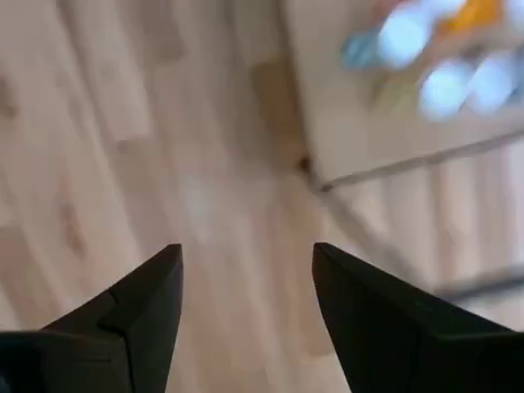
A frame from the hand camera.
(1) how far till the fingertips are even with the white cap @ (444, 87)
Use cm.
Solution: about 11 centimeters
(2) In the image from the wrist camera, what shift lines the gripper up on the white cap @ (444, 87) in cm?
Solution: 11 centimeters to the right, 4 centimeters up
